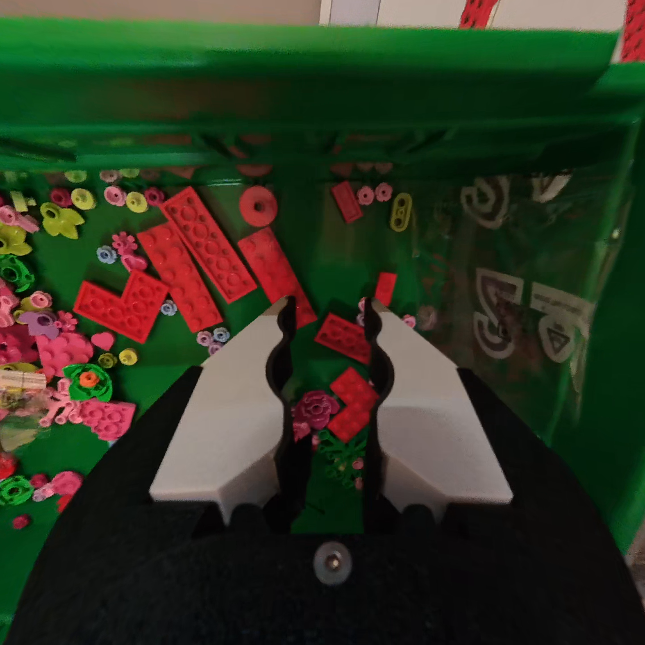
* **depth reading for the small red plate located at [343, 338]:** 16.4 cm
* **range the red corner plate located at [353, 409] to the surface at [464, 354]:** 6.7 cm
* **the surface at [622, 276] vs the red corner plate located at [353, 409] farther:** the red corner plate located at [353, 409]
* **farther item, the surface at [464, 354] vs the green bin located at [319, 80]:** the surface at [464, 354]
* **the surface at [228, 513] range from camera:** 6.3 cm
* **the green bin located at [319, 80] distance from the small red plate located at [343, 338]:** 12.4 cm
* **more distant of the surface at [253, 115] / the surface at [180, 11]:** the surface at [180, 11]
